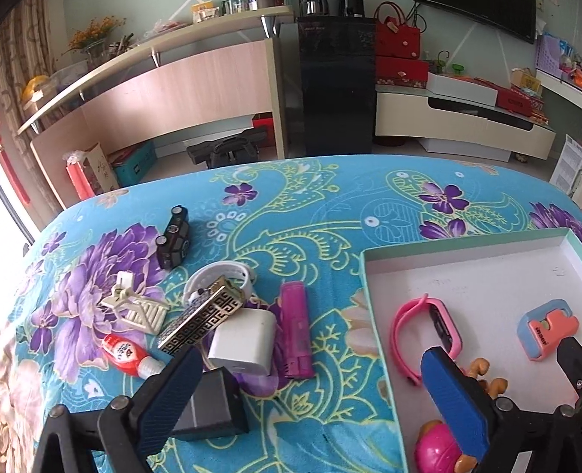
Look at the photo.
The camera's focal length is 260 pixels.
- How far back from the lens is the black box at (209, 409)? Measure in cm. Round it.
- Roughly 12 centimeters.
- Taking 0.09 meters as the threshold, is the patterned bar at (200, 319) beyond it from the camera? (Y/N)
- Y
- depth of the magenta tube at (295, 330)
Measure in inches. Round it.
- 7 inches, roughly.
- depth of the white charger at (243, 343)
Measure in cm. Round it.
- It's roughly 16 centimeters from the lens.
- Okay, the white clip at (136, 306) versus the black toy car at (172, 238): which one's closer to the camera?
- I'd say the white clip.
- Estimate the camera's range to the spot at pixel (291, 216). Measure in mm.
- Around 279 millimeters.
